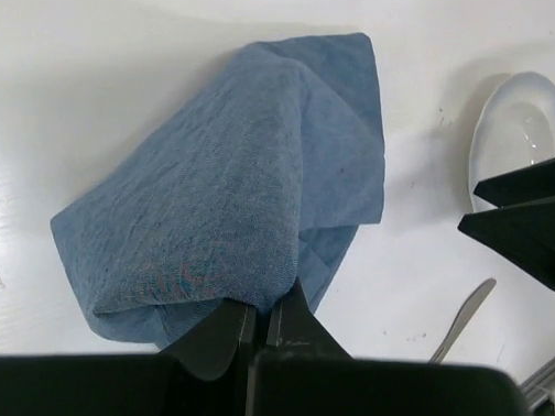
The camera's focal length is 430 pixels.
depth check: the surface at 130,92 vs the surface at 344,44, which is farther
surface at 344,44
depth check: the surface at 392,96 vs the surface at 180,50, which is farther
surface at 392,96
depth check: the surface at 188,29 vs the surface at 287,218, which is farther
surface at 188,29
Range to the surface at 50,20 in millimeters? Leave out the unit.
280
